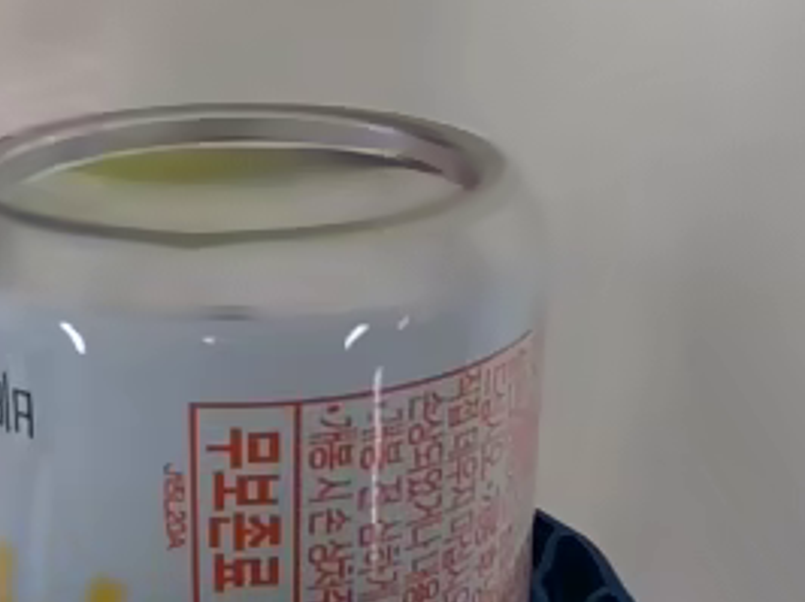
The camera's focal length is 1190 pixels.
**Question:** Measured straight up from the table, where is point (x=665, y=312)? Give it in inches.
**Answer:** 0

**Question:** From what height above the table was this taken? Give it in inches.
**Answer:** 8

